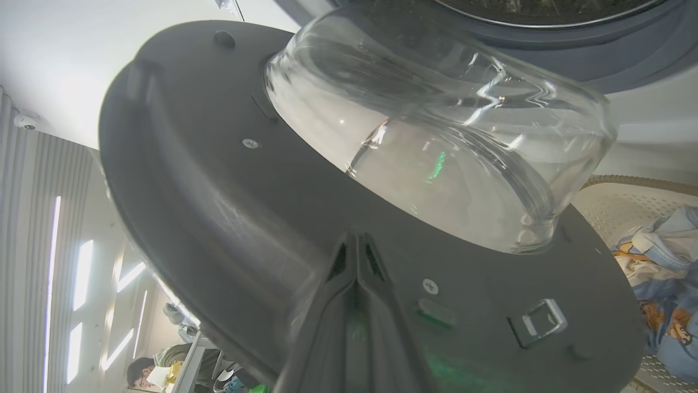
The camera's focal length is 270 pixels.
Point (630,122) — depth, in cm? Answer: The depth is 28.5 cm.
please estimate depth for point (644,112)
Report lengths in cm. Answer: The depth is 26.0 cm.
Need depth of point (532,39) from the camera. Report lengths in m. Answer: It's 0.315 m away.
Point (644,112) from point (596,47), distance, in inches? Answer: The distance is about 3.5 in.
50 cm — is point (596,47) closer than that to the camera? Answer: Yes.
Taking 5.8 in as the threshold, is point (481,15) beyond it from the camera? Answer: Yes.
